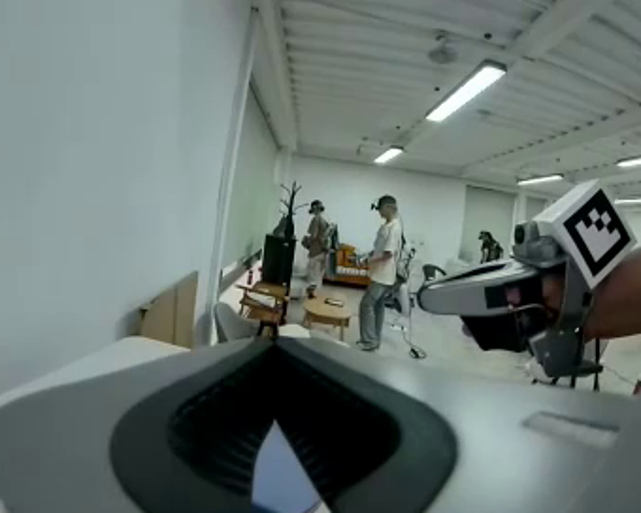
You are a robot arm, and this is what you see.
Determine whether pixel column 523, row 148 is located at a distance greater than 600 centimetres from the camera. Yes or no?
No

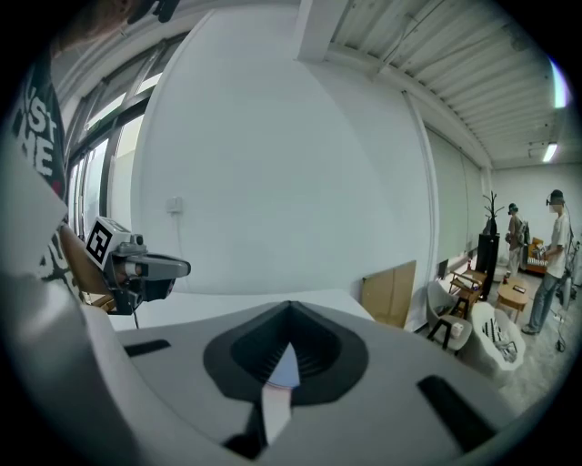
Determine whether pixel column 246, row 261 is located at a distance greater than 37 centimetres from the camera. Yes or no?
Yes

